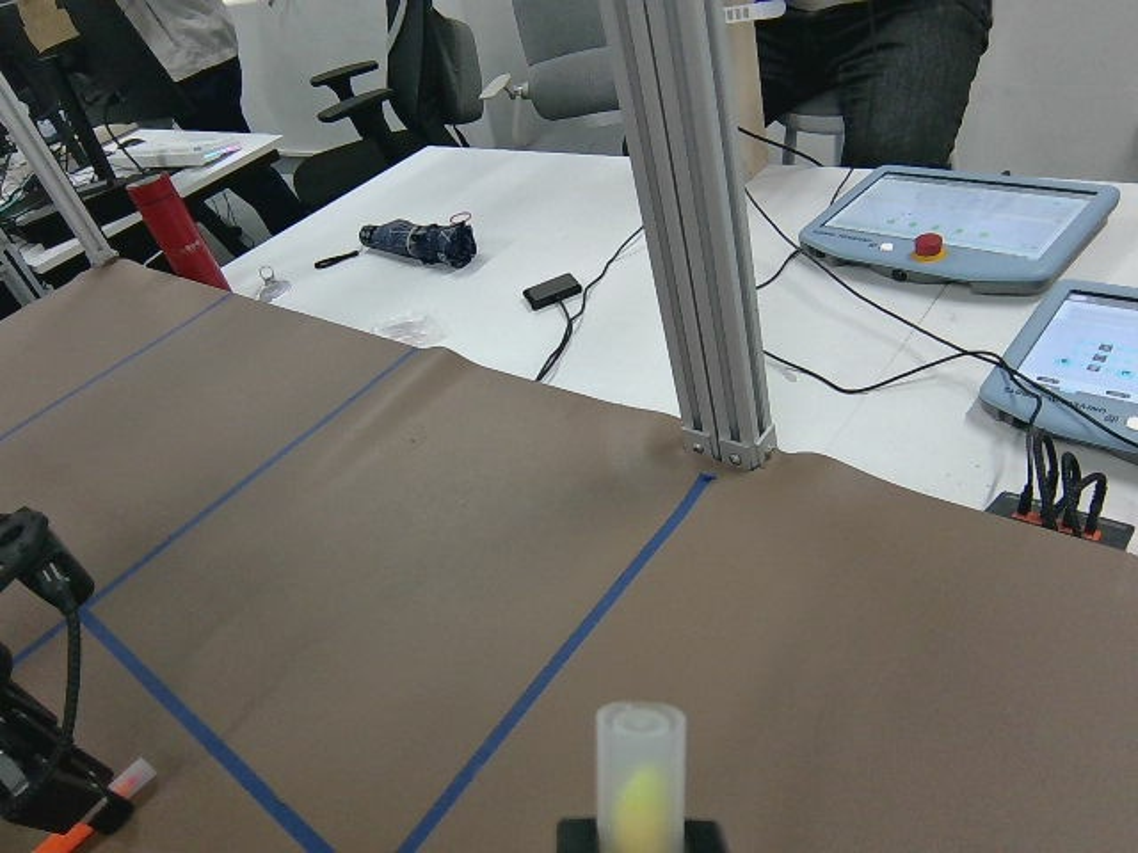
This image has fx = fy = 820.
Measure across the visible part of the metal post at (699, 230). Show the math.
Physical span ≈ 6.4 cm
Endpoints: (647, 240), (745, 222)
Apparent span = √((745 - 647)² + (240 - 222)²) = 100 px
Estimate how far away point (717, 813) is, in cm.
43.0
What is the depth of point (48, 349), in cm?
113.9
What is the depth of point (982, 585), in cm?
49.5
